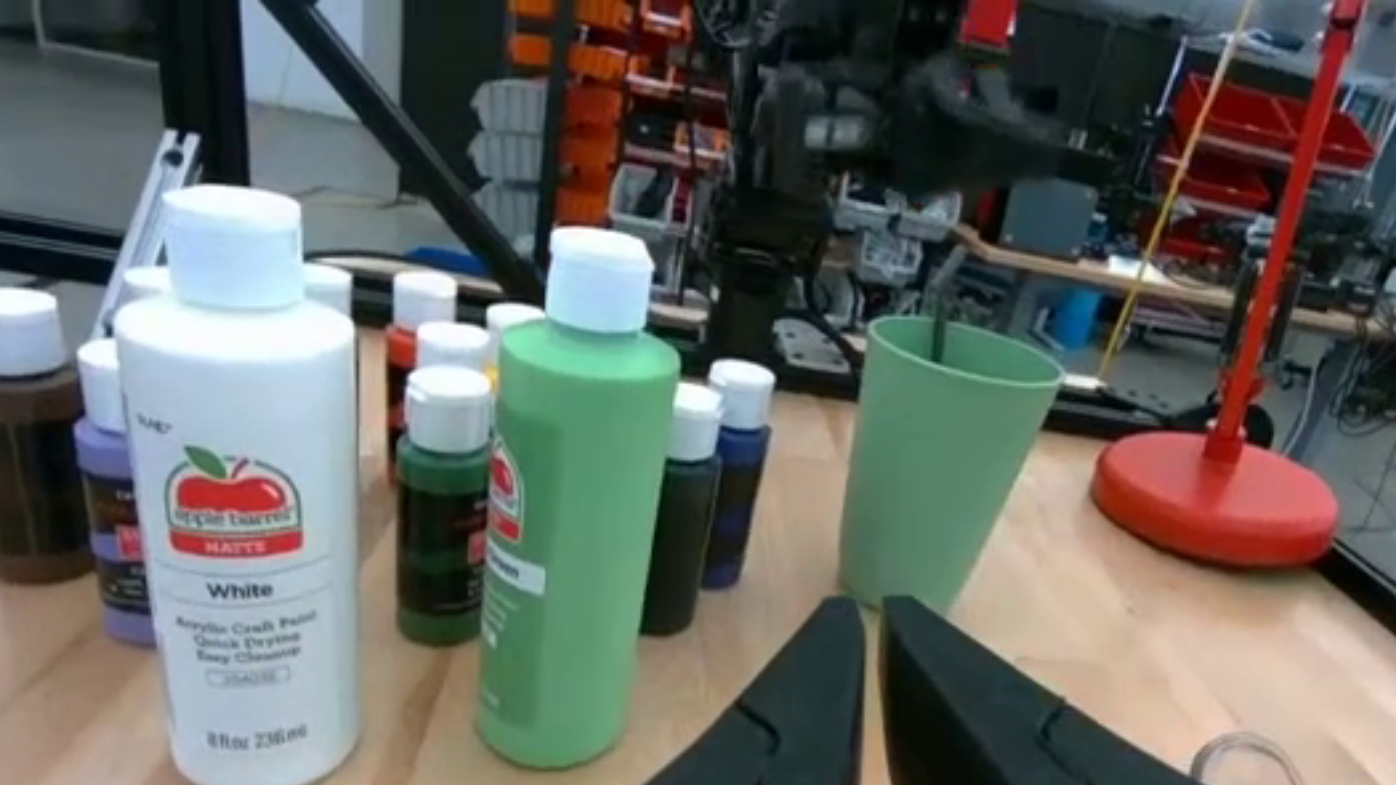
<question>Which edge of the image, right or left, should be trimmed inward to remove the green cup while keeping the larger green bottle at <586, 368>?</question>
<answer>right</answer>
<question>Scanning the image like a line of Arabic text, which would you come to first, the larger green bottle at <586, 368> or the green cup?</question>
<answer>the green cup</answer>
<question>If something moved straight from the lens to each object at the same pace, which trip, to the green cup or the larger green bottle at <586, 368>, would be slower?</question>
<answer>the green cup</answer>
